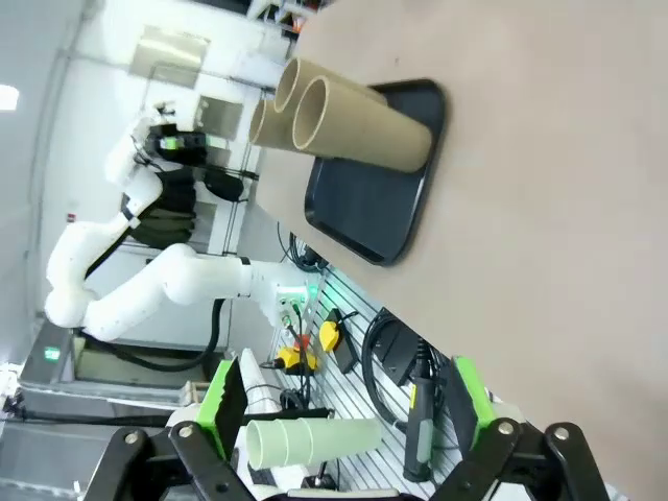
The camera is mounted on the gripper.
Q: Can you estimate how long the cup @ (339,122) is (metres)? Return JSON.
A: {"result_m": 0.172}
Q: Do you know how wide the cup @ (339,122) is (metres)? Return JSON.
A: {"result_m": 0.074}
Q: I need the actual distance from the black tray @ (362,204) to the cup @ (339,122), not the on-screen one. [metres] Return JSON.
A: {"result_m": 0.212}
